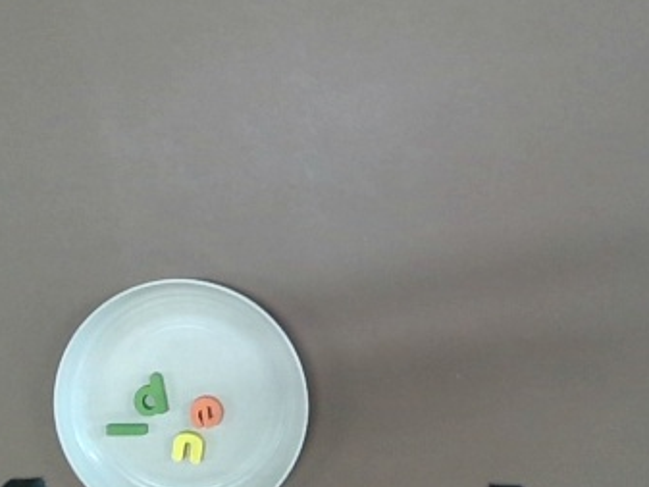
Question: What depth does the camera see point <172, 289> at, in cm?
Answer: ~58.5 cm

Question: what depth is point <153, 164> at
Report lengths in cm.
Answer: ~59.0 cm

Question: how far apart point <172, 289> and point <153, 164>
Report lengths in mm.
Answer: ~100 mm

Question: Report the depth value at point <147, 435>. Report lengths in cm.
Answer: ~60.2 cm

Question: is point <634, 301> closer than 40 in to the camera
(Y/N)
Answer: Y

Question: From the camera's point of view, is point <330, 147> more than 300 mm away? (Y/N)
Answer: Y

